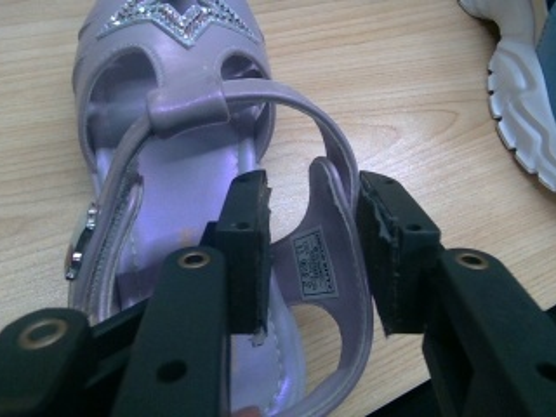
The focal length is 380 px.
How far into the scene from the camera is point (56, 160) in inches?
5.55

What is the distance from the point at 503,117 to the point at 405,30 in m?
0.073

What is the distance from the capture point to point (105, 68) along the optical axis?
99mm

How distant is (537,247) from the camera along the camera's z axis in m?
0.172

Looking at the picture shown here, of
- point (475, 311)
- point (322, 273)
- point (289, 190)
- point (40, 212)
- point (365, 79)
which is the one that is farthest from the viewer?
point (365, 79)

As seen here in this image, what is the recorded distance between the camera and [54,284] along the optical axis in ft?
0.409

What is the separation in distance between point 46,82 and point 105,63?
6.8 centimetres

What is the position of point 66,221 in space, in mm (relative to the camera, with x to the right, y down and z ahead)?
(-74, 5, 133)

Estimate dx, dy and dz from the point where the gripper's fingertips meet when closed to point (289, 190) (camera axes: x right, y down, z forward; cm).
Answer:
(-0.3, -0.3, 4.8)

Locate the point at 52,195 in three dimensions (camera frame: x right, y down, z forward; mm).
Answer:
(-80, -5, 136)

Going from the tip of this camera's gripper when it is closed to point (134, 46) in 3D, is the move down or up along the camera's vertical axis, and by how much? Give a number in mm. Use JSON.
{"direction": "up", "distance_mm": 39}

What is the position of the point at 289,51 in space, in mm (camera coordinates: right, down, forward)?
(6, -78, 186)

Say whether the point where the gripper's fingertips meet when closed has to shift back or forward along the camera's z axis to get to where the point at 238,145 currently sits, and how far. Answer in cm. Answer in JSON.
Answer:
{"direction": "forward", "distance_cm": 2.3}

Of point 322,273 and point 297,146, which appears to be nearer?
point 322,273

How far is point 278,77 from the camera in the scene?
0.585ft

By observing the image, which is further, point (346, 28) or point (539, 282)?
point (346, 28)

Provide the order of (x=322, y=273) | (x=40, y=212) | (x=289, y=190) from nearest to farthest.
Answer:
(x=322, y=273) < (x=40, y=212) < (x=289, y=190)

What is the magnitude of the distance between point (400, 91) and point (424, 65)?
0.028m

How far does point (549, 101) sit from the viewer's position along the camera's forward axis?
0.173 meters

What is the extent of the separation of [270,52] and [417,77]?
0.263ft

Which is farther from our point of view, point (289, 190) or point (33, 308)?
point (289, 190)

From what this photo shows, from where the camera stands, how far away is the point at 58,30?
163 mm

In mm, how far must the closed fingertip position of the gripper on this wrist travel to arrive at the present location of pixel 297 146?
62

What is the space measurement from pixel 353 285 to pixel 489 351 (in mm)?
45

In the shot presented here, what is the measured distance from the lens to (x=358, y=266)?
9.6 centimetres

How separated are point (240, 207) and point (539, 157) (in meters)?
0.164

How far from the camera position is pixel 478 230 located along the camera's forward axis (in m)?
0.168
